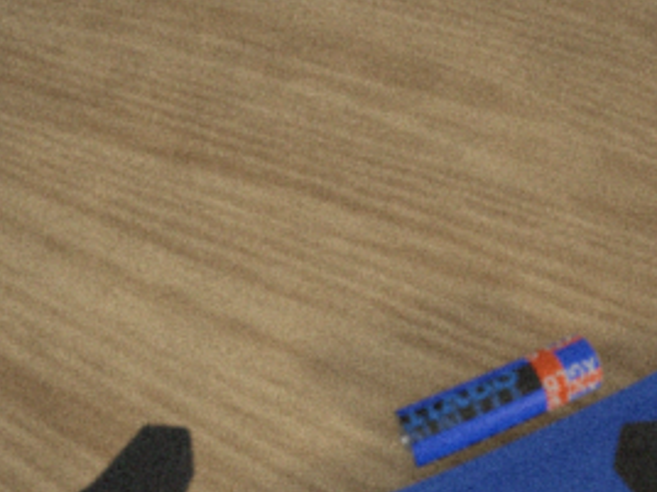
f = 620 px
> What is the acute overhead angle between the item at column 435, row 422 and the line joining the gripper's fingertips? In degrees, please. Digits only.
21
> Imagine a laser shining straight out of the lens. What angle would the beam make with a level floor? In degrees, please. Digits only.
63
